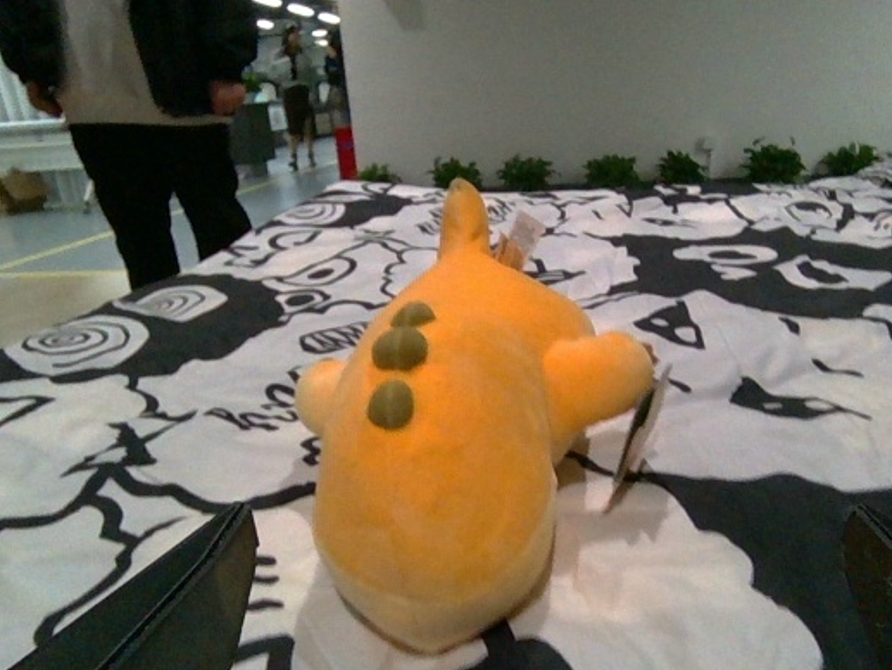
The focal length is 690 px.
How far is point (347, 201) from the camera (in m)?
1.31
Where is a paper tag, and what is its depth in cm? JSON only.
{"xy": [516, 246], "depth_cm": 41.1}
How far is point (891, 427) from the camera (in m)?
0.42
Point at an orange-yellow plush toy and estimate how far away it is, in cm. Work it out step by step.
Position in the image: (471, 384)
Endpoints: (353, 352), (551, 506)
Size in the image = sqrt((551 - 353)^2 + (506 - 352)^2) = 251 px
Real size: about 10.2 cm
Depth = focal length * real size / size in the image = 690 * 10.2 / 251 = 28.0 cm
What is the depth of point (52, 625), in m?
0.28
